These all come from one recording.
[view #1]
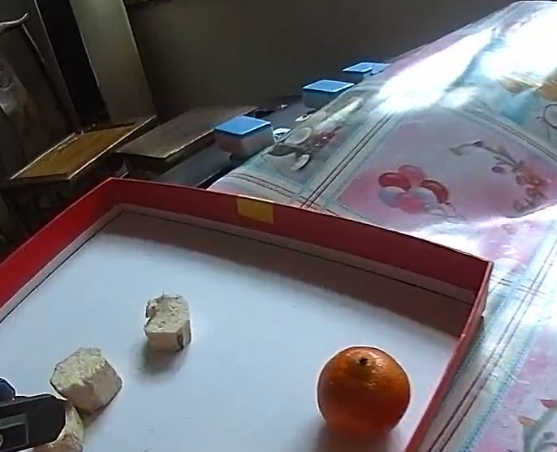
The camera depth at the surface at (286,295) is 25.5 cm.
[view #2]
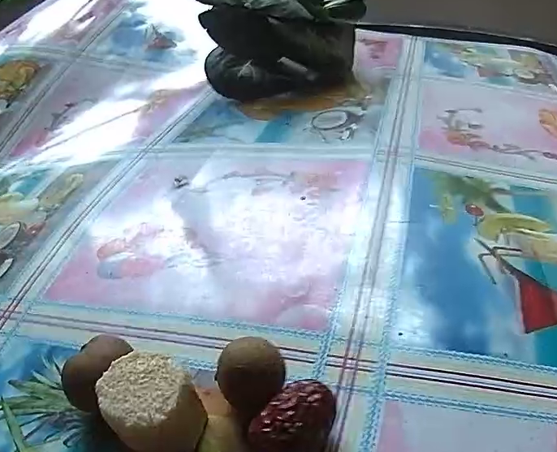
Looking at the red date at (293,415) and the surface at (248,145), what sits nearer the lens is the red date at (293,415).
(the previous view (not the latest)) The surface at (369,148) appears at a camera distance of 35.3 cm.
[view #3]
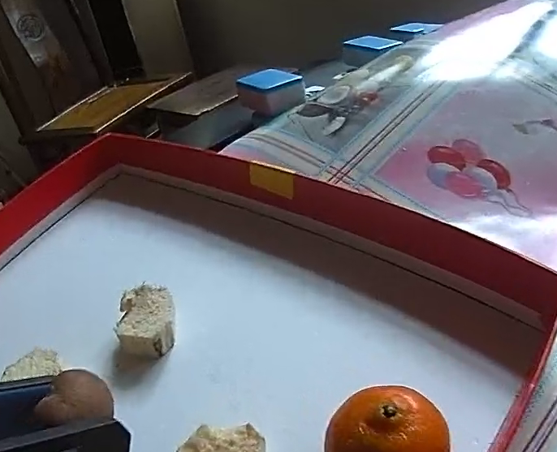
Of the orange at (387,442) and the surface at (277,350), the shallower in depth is the orange at (387,442).
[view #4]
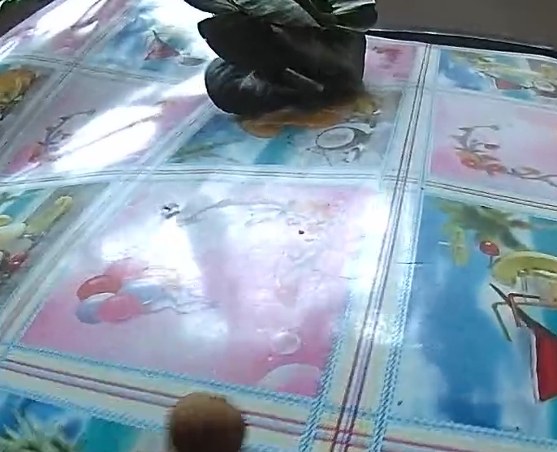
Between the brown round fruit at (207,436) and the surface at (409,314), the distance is 8.7 cm.
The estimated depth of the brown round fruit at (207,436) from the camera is 12.2 cm.
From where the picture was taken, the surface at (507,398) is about 13.9 cm away.
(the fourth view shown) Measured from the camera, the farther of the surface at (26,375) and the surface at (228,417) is the surface at (26,375).
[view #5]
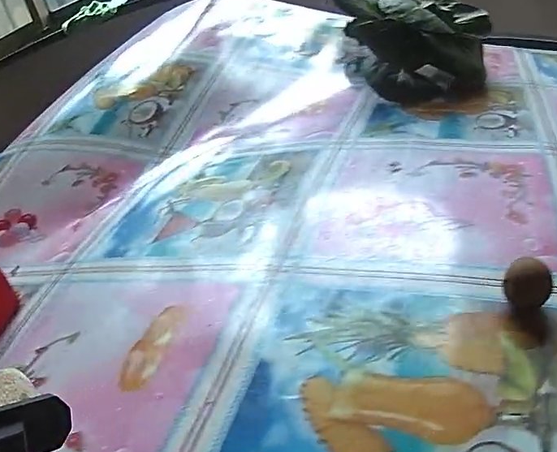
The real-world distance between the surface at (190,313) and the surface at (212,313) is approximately 1.2 cm.
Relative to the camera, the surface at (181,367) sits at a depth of 20.9 cm.
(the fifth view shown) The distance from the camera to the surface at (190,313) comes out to 23.9 cm.
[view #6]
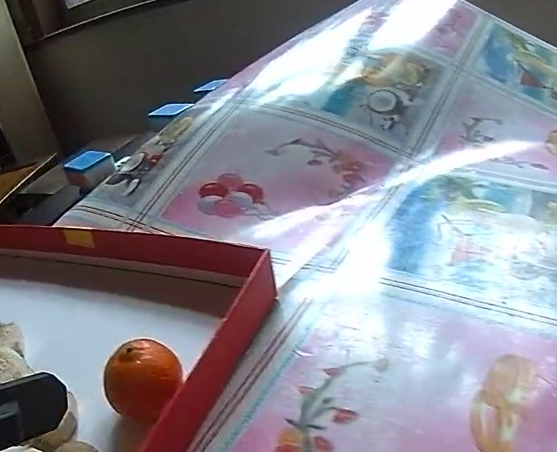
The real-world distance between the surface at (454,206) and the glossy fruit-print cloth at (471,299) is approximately 9.3 cm.
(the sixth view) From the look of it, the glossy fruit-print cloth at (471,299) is 24.0 cm from the camera.
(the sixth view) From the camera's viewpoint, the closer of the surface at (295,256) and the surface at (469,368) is the surface at (469,368).
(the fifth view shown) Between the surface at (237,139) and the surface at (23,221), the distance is 19.1 cm.
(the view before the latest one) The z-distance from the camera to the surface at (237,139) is 41.9 cm.
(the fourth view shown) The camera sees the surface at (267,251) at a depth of 21.2 cm.
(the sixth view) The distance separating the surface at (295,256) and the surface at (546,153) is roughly 23.7 cm.
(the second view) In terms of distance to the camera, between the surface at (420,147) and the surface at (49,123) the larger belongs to the surface at (49,123).
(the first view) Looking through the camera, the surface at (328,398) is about 17.2 cm away.
